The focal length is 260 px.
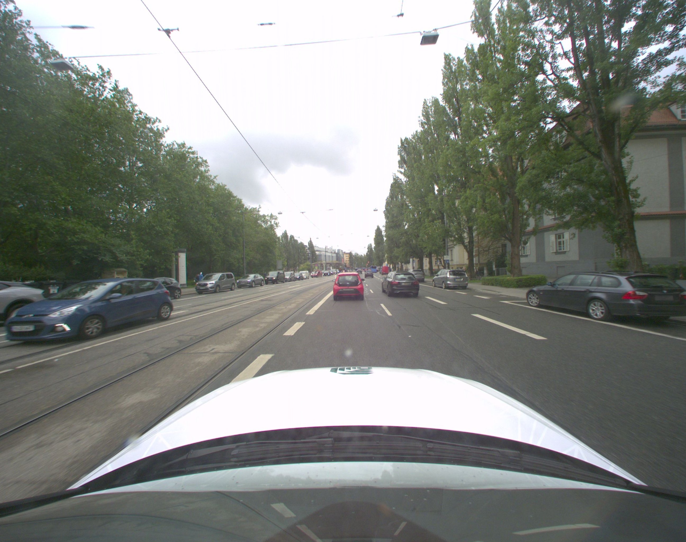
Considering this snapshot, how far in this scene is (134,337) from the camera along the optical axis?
6.33m

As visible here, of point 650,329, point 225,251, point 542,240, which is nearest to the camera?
point 650,329

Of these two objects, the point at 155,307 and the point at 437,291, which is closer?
the point at 155,307

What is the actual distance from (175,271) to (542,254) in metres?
39.8

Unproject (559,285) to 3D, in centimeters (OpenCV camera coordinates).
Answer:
(754, 56, 914)

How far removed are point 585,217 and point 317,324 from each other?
1645cm

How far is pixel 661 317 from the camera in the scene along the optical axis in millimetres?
7127

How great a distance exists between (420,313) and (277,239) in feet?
221

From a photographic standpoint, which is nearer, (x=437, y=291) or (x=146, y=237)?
(x=437, y=291)

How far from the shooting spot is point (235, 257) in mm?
40779

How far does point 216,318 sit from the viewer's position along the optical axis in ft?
28.5

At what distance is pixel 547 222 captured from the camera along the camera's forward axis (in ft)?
86.2

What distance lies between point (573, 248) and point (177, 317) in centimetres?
3003

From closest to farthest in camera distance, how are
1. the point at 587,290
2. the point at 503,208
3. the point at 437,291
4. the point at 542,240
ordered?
1. the point at 587,290
2. the point at 437,291
3. the point at 503,208
4. the point at 542,240

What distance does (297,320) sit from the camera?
7896mm

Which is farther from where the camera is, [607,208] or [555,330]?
[607,208]

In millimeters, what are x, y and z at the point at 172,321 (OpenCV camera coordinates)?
(-5700, 1671, 8346)

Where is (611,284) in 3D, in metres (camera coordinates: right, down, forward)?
(7.48, 0.41, 7.27)

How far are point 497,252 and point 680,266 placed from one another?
2611 centimetres

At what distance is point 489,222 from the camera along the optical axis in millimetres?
19102

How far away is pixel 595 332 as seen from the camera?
6.10 m

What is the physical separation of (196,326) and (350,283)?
7.21 meters

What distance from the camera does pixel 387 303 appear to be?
11.6 meters
